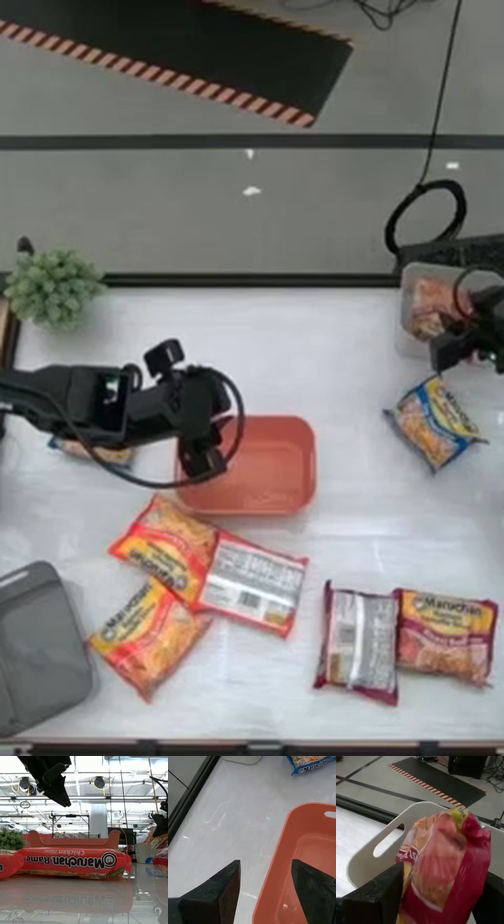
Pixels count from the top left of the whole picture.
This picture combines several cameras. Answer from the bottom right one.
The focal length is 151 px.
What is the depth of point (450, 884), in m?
0.07
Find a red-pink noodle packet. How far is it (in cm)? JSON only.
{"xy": [442, 863], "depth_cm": 7.5}
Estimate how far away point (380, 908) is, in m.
0.06
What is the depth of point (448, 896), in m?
0.07
